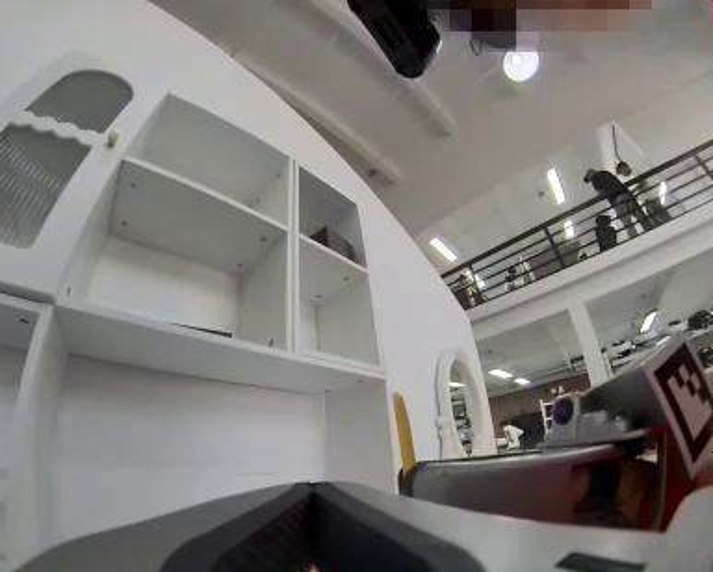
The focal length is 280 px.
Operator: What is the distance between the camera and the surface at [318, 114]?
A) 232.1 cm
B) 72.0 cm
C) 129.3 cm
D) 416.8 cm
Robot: D) 416.8 cm
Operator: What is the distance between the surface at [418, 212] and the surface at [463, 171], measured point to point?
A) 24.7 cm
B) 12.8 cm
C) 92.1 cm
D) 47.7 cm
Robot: C) 92.1 cm
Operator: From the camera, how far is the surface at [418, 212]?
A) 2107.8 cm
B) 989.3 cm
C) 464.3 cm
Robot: C) 464.3 cm
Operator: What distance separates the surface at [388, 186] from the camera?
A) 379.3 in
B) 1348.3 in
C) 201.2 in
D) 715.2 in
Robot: C) 201.2 in
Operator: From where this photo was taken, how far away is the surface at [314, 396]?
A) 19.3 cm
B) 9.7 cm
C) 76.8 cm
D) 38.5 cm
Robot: C) 76.8 cm
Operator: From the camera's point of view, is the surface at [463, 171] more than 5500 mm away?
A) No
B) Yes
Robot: A) No
